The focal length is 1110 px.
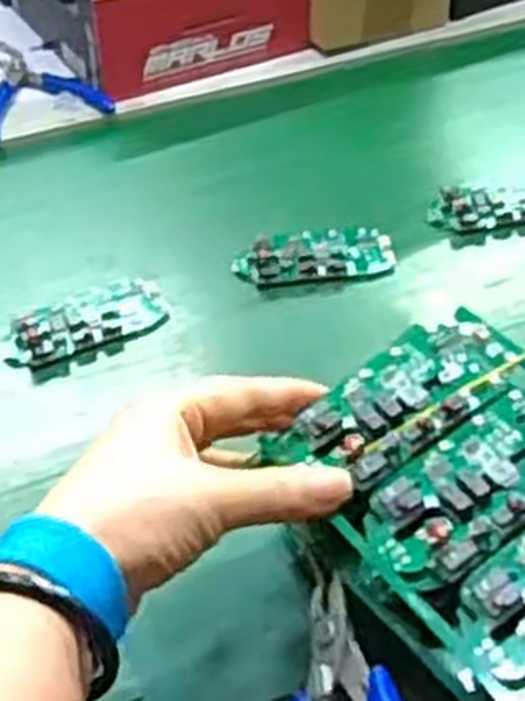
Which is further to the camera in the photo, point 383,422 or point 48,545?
point 383,422

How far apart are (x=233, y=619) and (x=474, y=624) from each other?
14.4 cm

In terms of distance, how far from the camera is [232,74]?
867 mm

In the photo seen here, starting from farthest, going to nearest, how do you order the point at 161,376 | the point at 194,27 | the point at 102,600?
1. the point at 194,27
2. the point at 161,376
3. the point at 102,600

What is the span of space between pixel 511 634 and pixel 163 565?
116mm

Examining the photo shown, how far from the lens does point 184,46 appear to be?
2.762ft

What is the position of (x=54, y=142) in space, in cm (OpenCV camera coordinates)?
(-15.7, -15.7, 82.5)

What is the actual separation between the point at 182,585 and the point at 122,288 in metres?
0.23

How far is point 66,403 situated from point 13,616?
27.1 centimetres

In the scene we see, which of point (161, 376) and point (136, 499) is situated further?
point (161, 376)

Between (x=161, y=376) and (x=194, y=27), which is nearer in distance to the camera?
(x=161, y=376)

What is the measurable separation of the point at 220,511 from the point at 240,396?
56mm

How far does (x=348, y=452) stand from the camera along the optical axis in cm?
42.7

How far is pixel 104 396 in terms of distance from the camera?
2.013 ft

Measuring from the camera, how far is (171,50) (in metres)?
0.84

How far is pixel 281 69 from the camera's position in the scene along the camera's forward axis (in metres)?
0.88

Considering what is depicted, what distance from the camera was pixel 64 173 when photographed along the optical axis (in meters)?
0.81

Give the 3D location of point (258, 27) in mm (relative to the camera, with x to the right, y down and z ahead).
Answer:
(-3, -256, 863)

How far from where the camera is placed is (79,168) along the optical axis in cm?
81.1

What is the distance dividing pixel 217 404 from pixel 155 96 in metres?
0.47

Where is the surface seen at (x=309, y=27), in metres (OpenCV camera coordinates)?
(0.038, -0.259, 0.873)

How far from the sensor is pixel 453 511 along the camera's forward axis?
0.41 metres

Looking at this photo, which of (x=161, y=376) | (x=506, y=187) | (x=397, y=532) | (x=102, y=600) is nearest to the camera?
(x=102, y=600)
